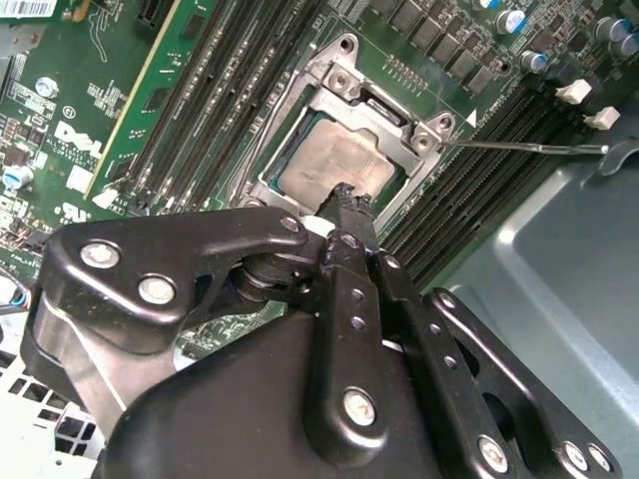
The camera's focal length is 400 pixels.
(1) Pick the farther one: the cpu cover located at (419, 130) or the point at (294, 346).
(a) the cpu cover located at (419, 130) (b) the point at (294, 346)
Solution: (a) the cpu cover located at (419, 130)
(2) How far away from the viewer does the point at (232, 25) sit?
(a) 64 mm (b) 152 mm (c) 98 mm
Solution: (b) 152 mm
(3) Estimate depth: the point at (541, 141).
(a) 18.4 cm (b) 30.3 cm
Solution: (a) 18.4 cm
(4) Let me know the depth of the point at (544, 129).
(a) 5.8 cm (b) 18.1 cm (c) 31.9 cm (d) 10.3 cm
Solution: (b) 18.1 cm
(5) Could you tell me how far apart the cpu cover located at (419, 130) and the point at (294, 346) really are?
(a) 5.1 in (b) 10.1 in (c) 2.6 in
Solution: (a) 5.1 in
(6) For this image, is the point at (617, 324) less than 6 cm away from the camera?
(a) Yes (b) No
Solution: (b) No
